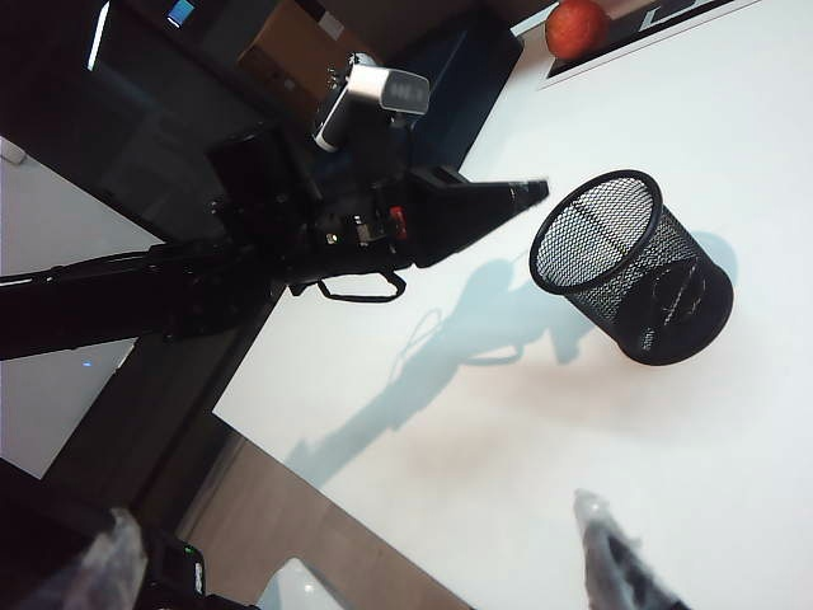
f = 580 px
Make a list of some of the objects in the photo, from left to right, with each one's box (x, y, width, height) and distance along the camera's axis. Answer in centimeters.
1. cardboard box: [238, 0, 138, 126]; 263.4 cm
2. black mesh pen holder: [530, 170, 203, 195]; 39.8 cm
3. red apple: [545, 0, 65, 60]; 67.1 cm

